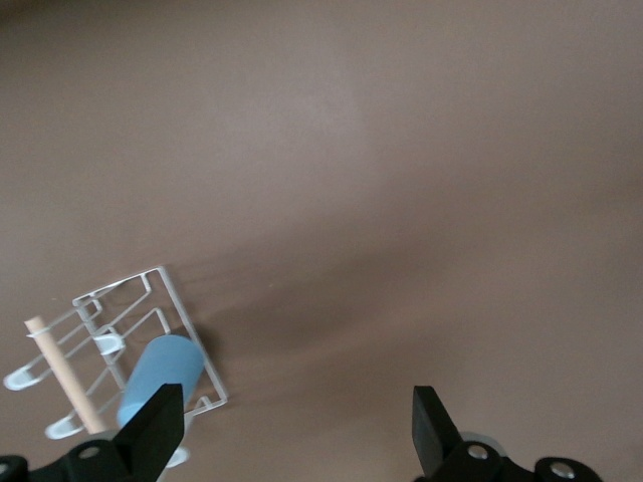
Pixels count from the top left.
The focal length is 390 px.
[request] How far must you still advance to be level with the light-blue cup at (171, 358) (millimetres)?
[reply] Roughly 322 millimetres.
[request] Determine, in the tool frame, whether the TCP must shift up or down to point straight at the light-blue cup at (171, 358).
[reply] Down.
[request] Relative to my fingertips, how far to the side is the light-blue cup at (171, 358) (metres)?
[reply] Left: 0.186 metres.
